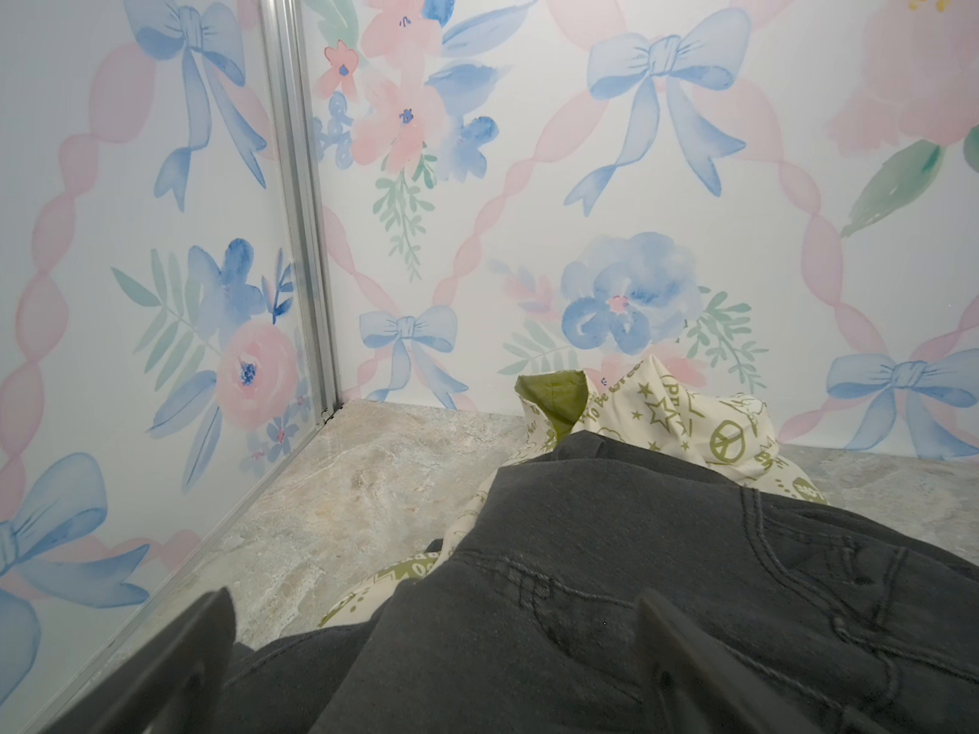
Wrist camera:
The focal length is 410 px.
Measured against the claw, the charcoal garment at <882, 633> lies right.
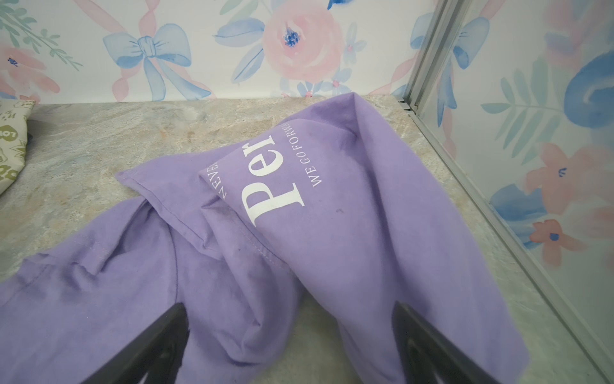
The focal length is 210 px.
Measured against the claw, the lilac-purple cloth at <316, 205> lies right.
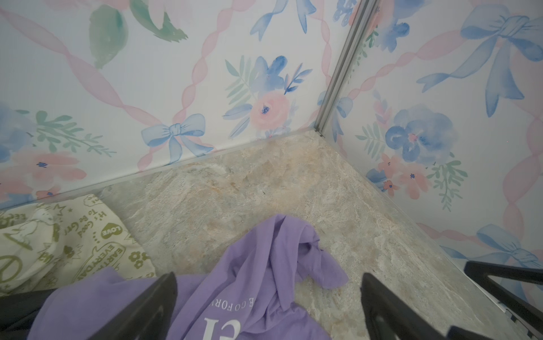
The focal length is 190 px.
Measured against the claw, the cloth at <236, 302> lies left.
